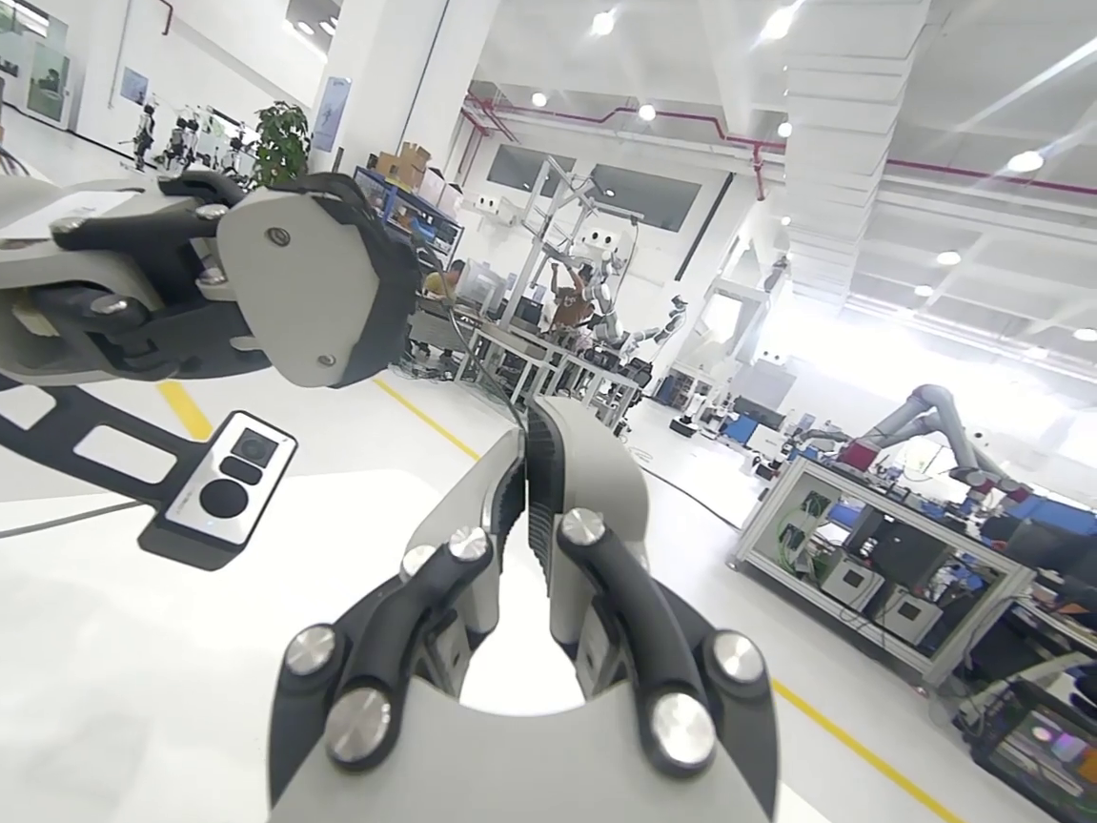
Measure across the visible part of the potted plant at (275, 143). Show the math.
Physical span ≈ 55.1 cm
Edge pixels: (257, 143), (309, 145)
Span in the image = √((309 − 257)² + (145 − 143)²) = 52 px
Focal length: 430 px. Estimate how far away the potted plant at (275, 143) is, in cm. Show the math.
Distance from the camera = focal length × physical span / span in the image = 430 × 55.1 / 52 = 455.6 cm
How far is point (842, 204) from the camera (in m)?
4.670
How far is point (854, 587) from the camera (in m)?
2.729
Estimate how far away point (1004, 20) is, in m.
3.009
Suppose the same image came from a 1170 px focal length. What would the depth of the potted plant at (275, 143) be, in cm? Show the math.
Distance from the camera = focal length × physical span / span in the image = 1170 × 55.1 / 52 = 1239.8 cm
